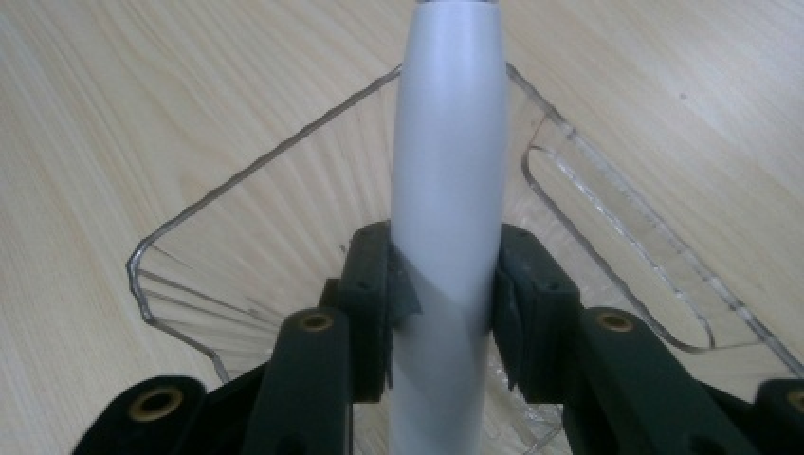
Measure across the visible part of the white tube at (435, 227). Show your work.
Real size ~ 2.3 cm
Edges: (392, 225), (500, 231)
Size in the image = sqrt((500 - 392)**2 + (231 - 225)**2) = 108 px
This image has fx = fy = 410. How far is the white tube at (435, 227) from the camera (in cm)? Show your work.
Distance = focal length * real size / size in the image = 410 * 2.3 / 108 = 8.7 cm
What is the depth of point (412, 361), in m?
0.091
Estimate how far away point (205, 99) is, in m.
0.227
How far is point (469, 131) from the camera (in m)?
0.082
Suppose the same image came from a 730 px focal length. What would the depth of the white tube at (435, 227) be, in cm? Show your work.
Distance = focal length * real size / size in the image = 730 * 2.3 / 108 = 15.5 cm
